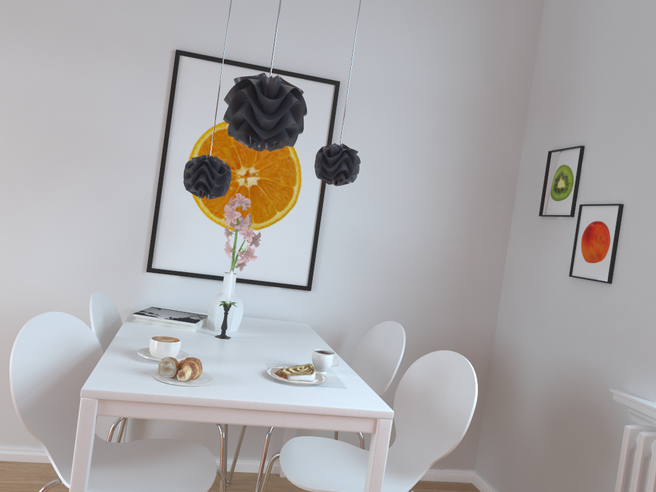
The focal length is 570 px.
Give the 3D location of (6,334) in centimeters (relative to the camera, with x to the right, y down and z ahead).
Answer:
(-138, 43, 258)

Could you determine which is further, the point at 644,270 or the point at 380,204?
the point at 380,204

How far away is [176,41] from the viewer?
2.67 metres

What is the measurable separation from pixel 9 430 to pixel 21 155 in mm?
1258

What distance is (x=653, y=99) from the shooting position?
2195 mm

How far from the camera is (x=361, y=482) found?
185 centimetres

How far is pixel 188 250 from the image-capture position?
2.72 meters

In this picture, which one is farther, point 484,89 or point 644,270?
point 484,89

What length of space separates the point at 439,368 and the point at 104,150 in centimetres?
177

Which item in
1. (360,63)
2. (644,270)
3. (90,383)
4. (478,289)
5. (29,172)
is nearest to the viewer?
(90,383)

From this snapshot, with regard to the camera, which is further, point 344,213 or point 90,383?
point 344,213

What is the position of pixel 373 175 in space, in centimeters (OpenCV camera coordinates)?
(32, -33, 289)

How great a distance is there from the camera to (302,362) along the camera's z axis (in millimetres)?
2012

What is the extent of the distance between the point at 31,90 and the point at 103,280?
918 mm

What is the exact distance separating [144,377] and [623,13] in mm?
2395

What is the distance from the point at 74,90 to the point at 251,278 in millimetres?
1190

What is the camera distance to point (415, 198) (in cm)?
294

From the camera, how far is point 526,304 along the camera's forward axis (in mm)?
2822

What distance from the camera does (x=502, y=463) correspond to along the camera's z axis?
285 centimetres

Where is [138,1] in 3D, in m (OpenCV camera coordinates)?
(-0.80, -1.10, 2.63)

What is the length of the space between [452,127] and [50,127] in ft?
6.43

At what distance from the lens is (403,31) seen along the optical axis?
9.47 feet

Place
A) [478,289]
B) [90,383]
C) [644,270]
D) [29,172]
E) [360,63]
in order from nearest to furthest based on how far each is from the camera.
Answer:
[90,383] → [644,270] → [29,172] → [360,63] → [478,289]
